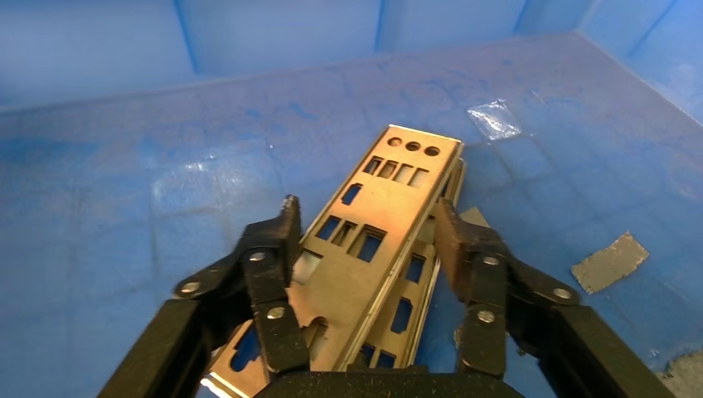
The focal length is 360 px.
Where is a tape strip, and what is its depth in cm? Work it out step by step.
Pixel: (609, 260)
Edge pixels: (602, 250), (620, 278)
Apparent size = √((620 - 602)² + (278 - 250)²) = 33 px
Real size ≈ 1.6 cm
Distance from the camera = focal length × real size / apparent size = 360 × 1.6 / 33 = 17.5 cm
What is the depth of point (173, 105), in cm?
21.9
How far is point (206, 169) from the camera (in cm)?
19.4
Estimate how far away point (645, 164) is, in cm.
22.9
